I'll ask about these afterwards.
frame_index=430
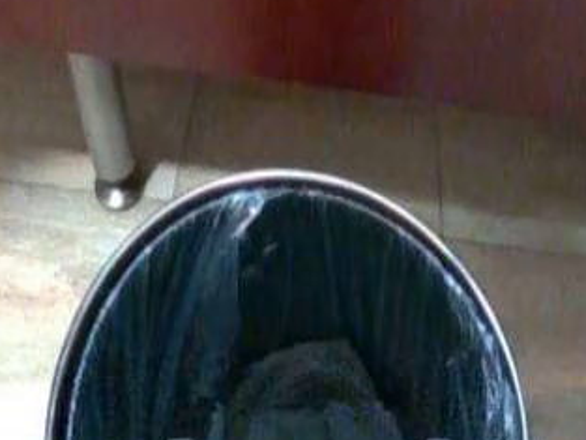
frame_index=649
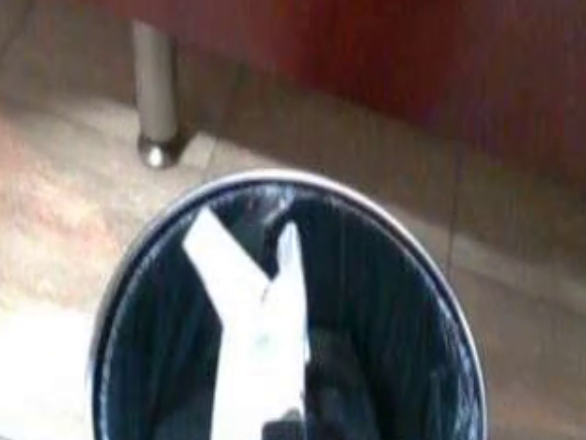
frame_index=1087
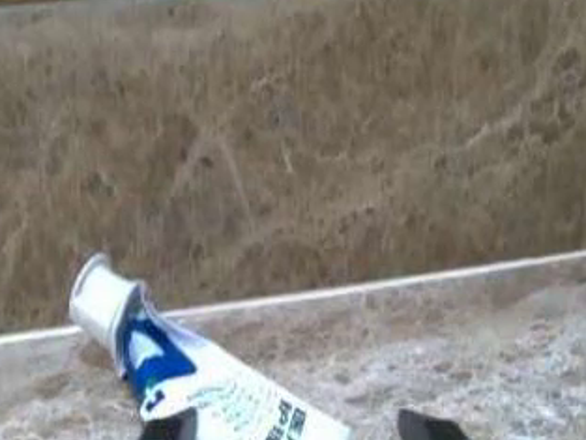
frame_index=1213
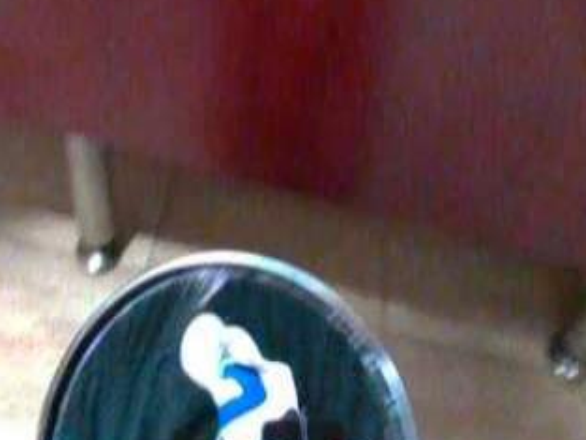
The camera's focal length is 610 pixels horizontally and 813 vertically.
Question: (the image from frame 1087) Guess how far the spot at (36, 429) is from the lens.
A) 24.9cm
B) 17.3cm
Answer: A

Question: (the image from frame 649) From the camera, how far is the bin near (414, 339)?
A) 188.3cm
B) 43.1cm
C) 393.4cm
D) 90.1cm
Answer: B

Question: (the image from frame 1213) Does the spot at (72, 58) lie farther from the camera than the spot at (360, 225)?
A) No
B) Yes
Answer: A

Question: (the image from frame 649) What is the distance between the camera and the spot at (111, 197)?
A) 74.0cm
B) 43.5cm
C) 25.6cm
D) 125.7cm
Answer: A

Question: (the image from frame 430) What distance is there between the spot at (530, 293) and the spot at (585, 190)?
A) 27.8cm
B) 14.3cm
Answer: B

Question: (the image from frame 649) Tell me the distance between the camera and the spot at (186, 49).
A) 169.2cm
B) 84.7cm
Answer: B

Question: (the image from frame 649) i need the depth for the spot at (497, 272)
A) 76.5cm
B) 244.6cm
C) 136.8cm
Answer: A

